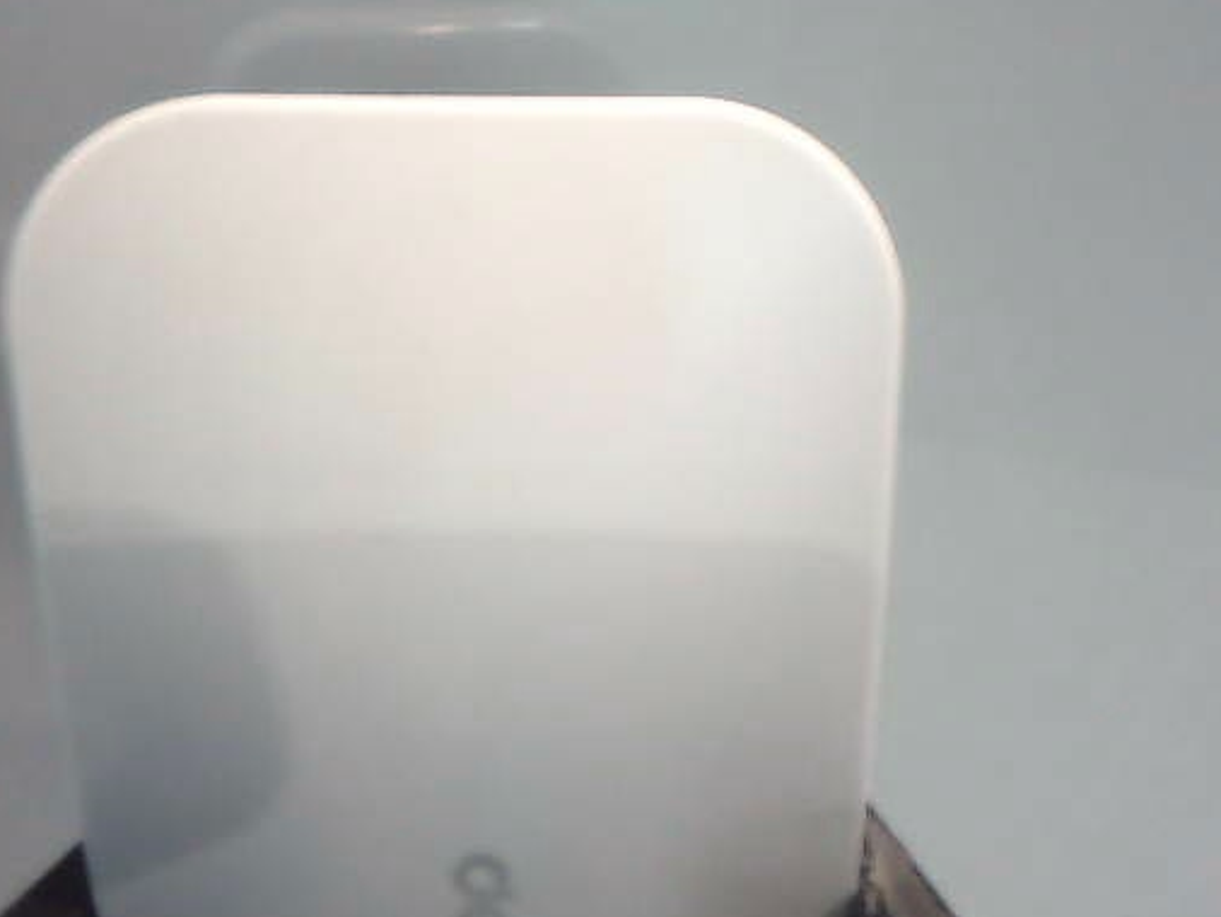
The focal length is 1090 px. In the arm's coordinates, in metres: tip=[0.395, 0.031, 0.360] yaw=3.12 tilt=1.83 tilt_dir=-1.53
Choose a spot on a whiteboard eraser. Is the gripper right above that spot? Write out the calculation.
Whiteboard eraser: pixel (459, 534)
Going straight down, the gripper lands at: (500, 836)
Gap right in the picture ≈ -0.008 m
Gap up in the picture ≈ 0.000 m
Picture right, in the arm's axes = (cos(yaw), sin(yaw)) = (cos(3.12), sin(3.12)) = (-1.000, 0.022)
Picture up, in the arm's axes = (-sin(yaw), cos(yaw)) = (-0.022, -1.000)
Move = gap right * picture right + gap up * picture up = -0.008 * (-1.000, 0.022) + 0.000 * (-0.022, -1.000) = (0.008, 0.000) m
Target = tip + move = (0.395, 0.031) + (0.008, 0.000) = (0.403, 0.031) m
Distance to move = sqrt(0.008^2 + 0.000^2) = 0.008 m
Lined up (within 0.02 m)? 0.008 < 0.02, so yes
